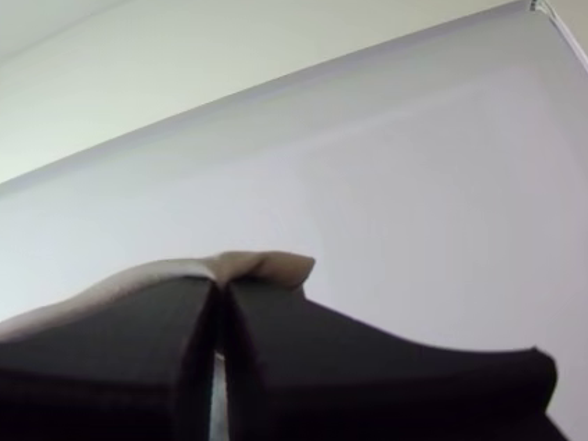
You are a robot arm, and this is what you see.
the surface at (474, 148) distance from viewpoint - 27.7 inches
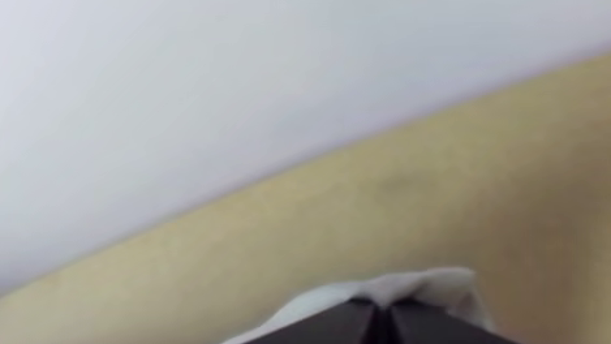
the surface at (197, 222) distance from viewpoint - 10.9 inches
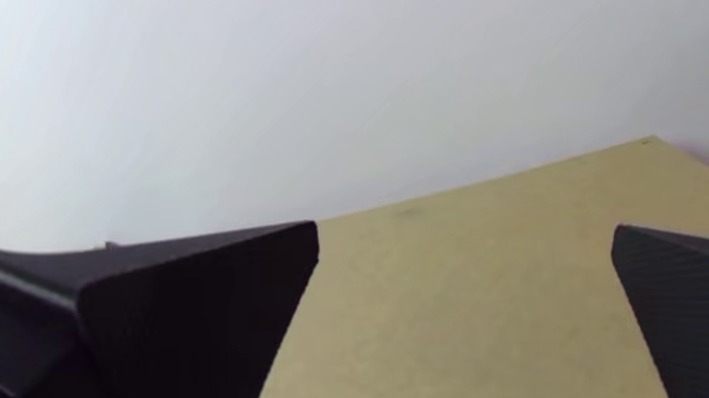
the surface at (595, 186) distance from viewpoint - 17.1 inches
